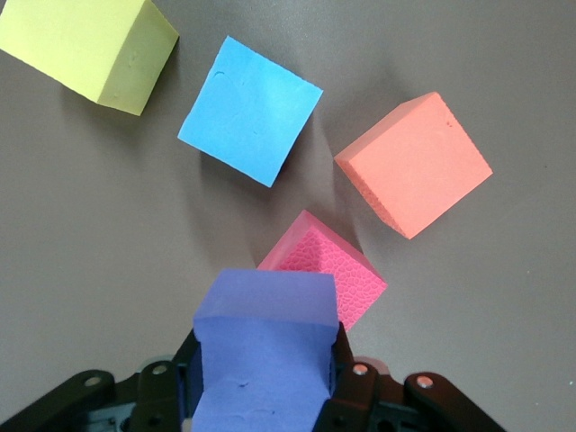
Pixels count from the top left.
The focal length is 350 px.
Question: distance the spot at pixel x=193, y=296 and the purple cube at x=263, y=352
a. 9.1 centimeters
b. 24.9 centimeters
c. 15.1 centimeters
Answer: c

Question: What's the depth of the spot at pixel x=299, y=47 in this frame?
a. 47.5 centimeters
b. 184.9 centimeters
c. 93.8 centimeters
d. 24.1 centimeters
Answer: d

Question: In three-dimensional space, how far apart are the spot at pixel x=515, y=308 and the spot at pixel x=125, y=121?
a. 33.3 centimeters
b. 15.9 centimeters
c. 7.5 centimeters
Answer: a

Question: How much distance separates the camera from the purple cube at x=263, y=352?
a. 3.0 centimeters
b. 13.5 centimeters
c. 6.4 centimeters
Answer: b

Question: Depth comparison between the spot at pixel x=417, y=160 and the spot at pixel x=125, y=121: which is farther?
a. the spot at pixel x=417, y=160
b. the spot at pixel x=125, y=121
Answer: b

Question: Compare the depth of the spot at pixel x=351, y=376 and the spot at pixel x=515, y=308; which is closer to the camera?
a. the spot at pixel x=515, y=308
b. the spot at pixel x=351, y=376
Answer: b

